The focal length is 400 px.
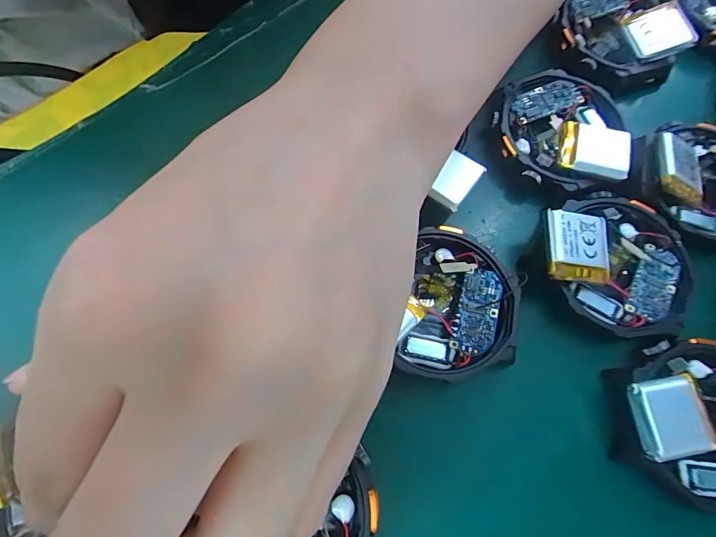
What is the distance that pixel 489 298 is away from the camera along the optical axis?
12.5cm

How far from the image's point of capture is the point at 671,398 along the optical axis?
0.112 metres

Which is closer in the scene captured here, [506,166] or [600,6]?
[506,166]

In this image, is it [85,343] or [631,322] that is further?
[631,322]

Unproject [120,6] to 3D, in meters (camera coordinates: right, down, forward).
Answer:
(-0.127, -0.140, 0.212)

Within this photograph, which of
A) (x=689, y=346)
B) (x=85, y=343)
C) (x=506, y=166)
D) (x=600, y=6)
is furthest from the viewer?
(x=600, y=6)

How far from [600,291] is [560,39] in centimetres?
11.4

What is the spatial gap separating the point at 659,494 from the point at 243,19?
8.88 inches

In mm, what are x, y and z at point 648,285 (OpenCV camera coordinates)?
(98, 6, 133)

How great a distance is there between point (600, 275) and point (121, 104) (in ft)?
0.595

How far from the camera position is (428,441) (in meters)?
0.177

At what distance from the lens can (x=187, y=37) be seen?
16.1cm

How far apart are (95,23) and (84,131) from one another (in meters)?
0.126

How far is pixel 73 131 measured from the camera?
0.146m

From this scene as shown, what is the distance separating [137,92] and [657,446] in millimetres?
208

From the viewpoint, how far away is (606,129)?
0.150 meters

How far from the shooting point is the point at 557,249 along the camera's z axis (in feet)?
0.414

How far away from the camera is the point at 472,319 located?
123 mm

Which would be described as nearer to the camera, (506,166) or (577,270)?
(577,270)

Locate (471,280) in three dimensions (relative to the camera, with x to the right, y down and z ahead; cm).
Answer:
(3.7, 0.4, 12.9)

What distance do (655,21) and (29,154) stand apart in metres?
0.248

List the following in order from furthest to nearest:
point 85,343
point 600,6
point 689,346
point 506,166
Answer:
point 600,6 > point 506,166 > point 689,346 > point 85,343

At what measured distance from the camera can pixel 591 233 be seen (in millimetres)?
130
